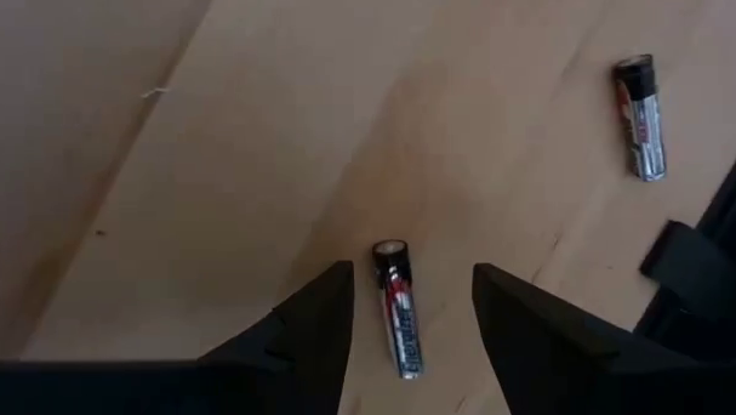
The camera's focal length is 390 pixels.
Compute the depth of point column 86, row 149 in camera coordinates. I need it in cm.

8.5 centimetres

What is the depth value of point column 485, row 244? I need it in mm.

127 millimetres

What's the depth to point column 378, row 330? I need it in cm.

12.1 centimetres

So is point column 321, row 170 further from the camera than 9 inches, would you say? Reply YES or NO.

NO

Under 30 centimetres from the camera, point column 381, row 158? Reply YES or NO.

YES

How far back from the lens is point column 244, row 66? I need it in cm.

9.1 centimetres

